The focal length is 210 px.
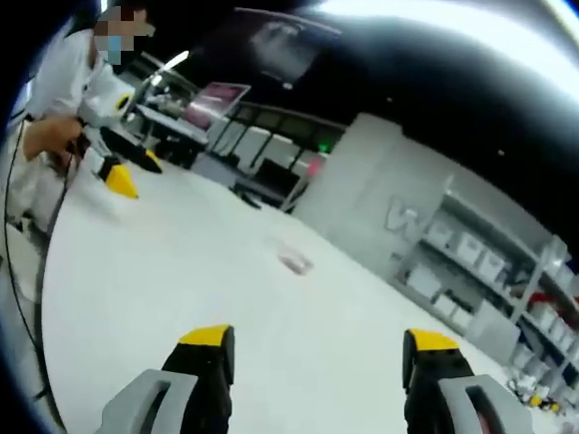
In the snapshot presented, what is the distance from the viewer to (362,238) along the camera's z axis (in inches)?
107.20

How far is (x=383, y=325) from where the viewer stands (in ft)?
1.28

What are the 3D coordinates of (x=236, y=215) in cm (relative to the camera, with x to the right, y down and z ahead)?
(-14.8, -0.7, 57.4)

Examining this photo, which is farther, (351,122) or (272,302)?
(351,122)

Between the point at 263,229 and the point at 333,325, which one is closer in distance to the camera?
the point at 333,325

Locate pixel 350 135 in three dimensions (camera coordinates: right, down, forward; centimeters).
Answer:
(92.1, -129.2, 303.1)

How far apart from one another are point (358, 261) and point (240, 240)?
8.353 ft

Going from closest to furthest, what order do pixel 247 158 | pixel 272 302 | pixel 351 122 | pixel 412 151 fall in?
1. pixel 272 302
2. pixel 412 151
3. pixel 351 122
4. pixel 247 158

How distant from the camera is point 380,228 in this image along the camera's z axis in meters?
2.64

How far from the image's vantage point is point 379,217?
2676 millimetres

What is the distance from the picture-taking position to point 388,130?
2769 millimetres

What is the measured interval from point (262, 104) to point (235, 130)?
93.4cm

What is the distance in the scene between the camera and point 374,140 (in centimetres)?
283.7

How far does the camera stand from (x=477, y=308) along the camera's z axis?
1680mm

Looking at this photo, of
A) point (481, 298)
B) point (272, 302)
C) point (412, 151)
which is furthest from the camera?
point (412, 151)

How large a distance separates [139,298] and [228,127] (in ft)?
18.54

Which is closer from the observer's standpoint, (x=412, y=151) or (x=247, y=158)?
(x=412, y=151)

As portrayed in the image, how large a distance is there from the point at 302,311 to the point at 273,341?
10.5 centimetres

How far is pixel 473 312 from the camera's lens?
1.70 meters

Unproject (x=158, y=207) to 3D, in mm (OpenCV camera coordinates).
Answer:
(-229, -21, 317)

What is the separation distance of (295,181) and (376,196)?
3.927 feet

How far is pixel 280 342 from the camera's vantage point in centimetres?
19.3

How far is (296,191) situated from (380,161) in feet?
4.25
